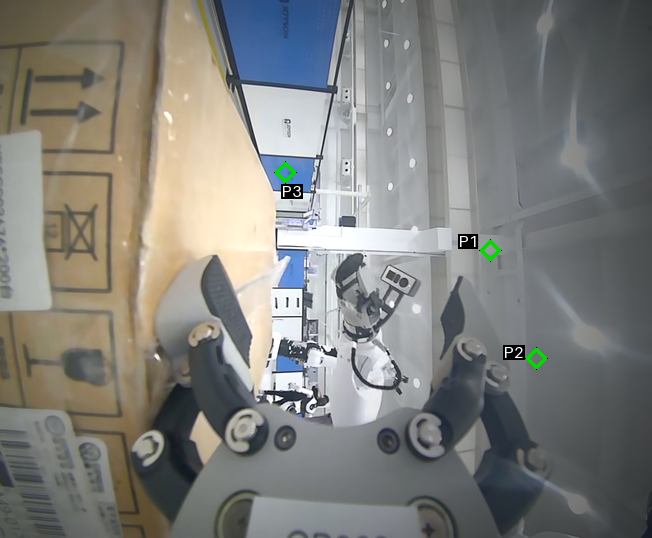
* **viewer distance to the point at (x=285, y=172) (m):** 4.24
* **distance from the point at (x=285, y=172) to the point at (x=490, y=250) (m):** 4.28
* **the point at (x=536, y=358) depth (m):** 4.11
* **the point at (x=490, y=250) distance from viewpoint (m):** 4.87
